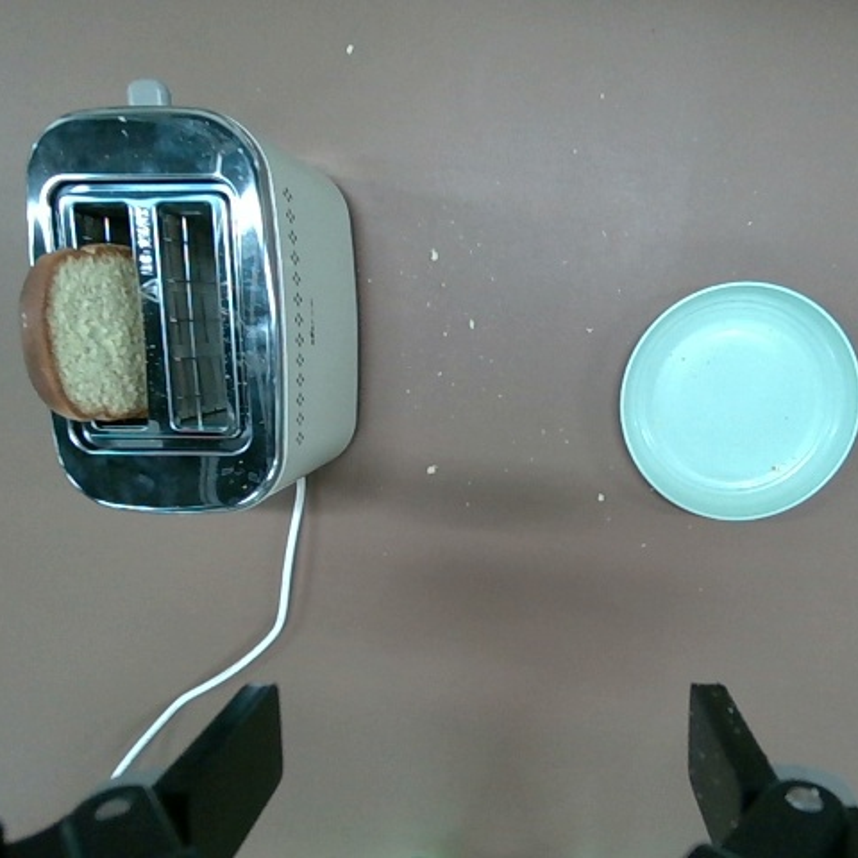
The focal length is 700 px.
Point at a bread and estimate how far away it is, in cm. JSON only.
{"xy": [83, 320], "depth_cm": 40.1}
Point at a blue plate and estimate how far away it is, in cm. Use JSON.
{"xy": [742, 388], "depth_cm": 58.0}
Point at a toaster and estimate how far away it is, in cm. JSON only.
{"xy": [236, 231], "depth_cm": 40.9}
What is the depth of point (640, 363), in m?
0.575
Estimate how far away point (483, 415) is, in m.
0.602
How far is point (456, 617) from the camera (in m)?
0.634
